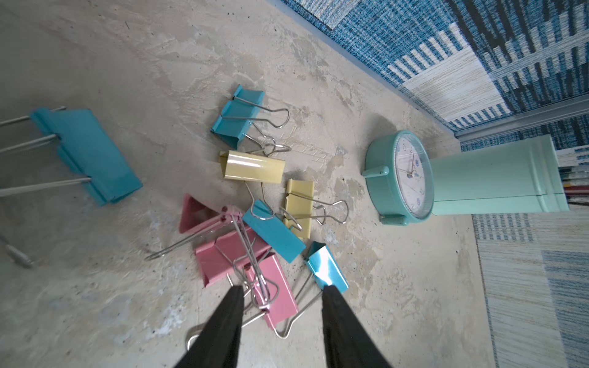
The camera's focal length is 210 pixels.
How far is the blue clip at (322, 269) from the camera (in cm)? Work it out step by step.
Real size ≈ 2.5 cm
Edge pixels: (313, 275), (336, 262)
Apparent size = sqrt((336 - 313)^2 + (275 - 262)^2) = 26 px
Distance from the camera = focal length * real size / apparent size = 210 * 2.5 / 26 = 20.2 cm
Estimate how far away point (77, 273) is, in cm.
11.2
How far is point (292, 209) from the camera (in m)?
0.194
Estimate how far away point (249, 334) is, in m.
0.160
